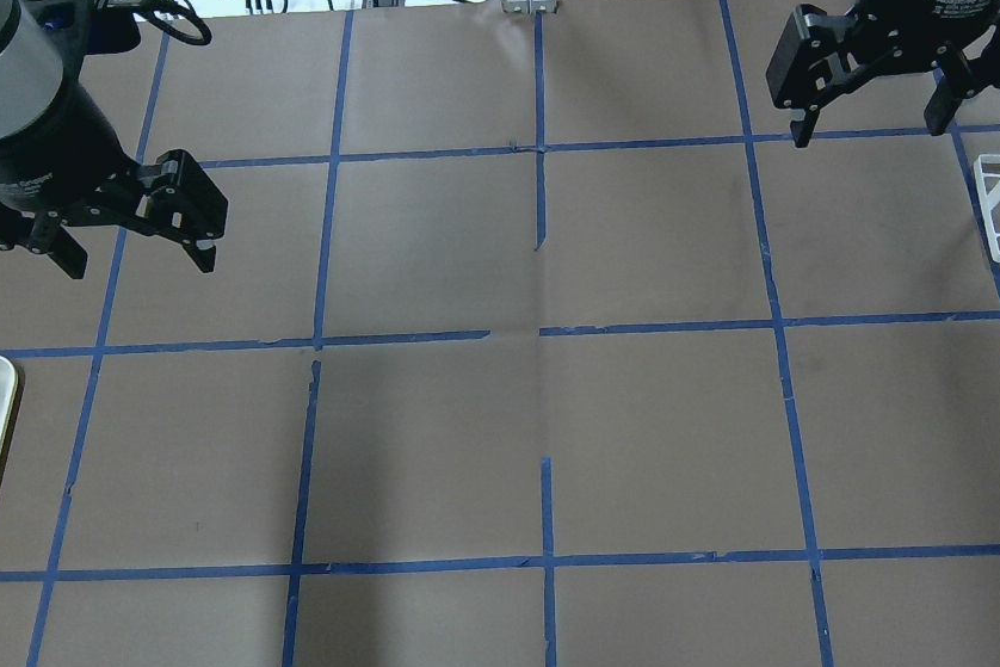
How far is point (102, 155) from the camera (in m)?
0.464
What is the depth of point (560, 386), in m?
0.860
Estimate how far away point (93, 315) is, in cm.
92.2
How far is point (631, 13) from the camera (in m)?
1.054
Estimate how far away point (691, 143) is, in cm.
97.4
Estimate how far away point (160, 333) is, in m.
0.907
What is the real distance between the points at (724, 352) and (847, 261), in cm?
17.7
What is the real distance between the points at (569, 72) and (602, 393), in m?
0.425
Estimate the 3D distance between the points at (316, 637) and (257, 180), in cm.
53.0
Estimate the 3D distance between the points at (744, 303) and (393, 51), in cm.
54.3
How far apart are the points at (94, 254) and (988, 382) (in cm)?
97.5
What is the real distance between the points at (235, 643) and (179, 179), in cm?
47.2
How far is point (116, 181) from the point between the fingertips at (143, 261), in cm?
11.1
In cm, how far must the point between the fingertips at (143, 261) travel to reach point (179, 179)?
12.1
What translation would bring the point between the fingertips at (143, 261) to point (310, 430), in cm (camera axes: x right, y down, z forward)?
4.8, 14.6, 27.0
